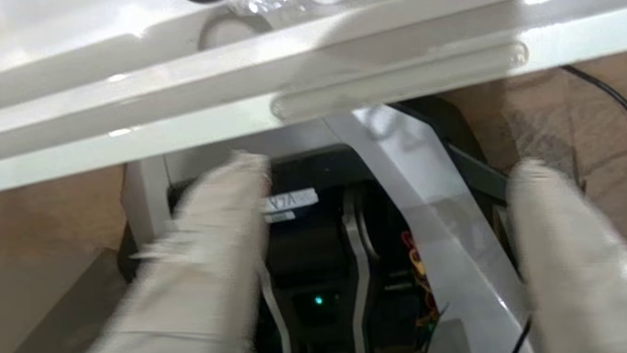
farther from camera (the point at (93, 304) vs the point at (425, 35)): The point at (93, 304).
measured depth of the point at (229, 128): 12 in.
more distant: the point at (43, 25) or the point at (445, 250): The point at (445, 250).
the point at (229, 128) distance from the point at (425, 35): 4 in.
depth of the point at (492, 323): 28 in.
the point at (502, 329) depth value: 28 in.
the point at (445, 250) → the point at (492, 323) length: 4 in.
